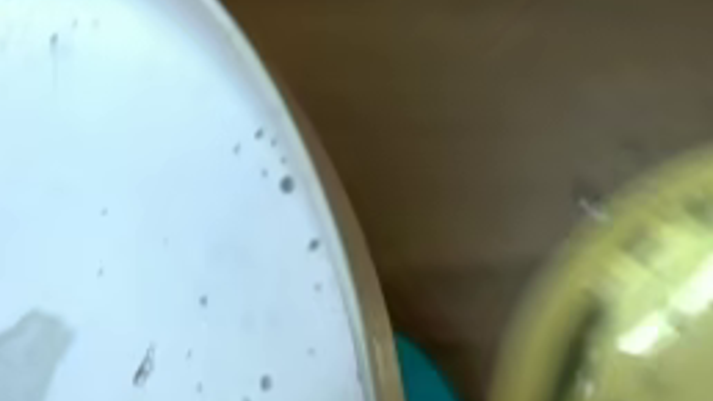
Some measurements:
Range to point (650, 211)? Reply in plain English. Relative to the camera, point (650, 211) sits at a depth of 10.3 inches.
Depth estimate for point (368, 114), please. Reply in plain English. The distance from the camera to point (368, 114) is 12.1 inches.
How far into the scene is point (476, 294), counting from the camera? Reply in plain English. Point (476, 294) sits 11.3 inches from the camera.
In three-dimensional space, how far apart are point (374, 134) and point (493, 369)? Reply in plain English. The vector from point (374, 134) to point (493, 369) has a length of 3.4 inches.
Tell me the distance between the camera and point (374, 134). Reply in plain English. Along the camera's viewing axis, point (374, 134) is 12.0 inches out.
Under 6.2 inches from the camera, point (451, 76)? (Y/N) N
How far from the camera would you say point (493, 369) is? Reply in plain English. The distance from the camera to point (493, 369) comes out to 11.1 inches.
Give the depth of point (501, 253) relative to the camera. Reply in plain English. From the lens, point (501, 253) is about 11.3 inches away.
